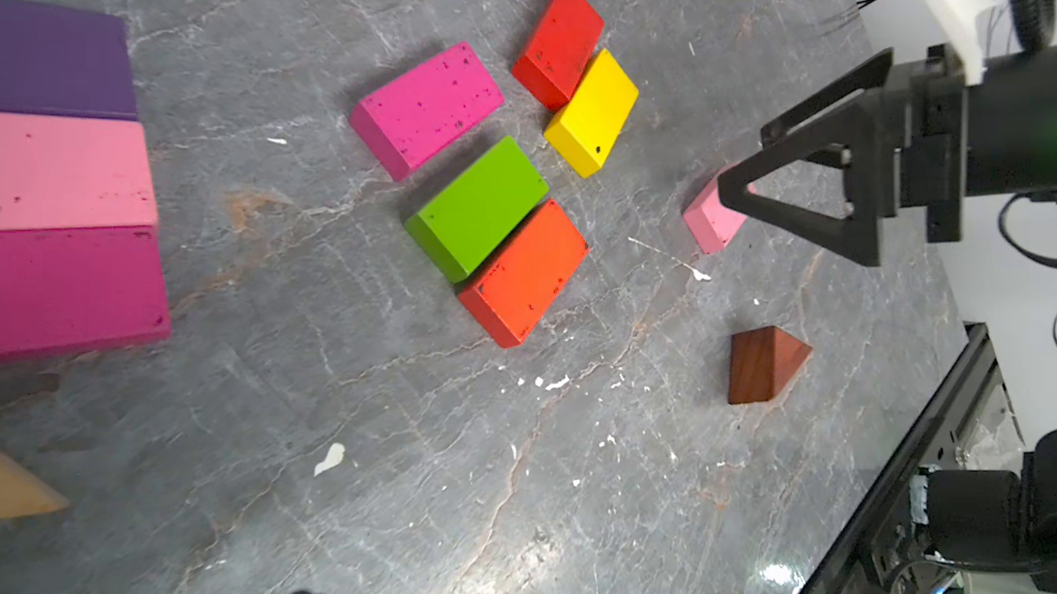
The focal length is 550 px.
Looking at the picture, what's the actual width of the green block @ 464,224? 2.9 centimeters.
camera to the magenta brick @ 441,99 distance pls 21.9 centimeters.
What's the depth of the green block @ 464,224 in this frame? 21.5 centimeters.
